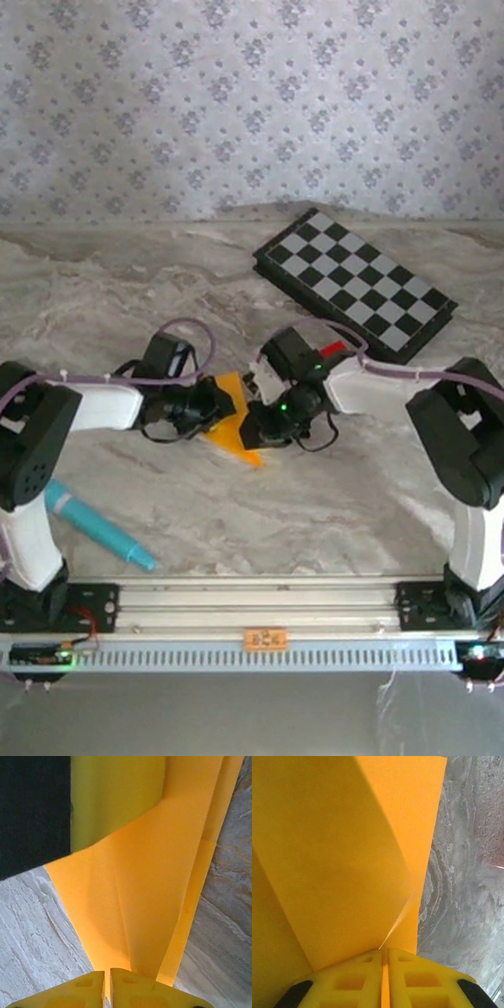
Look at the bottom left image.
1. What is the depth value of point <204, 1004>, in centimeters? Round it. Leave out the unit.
7
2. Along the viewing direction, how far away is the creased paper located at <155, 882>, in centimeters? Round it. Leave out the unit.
9
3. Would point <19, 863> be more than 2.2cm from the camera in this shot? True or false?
True
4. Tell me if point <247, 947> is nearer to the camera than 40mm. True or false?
False
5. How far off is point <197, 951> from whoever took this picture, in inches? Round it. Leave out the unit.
4
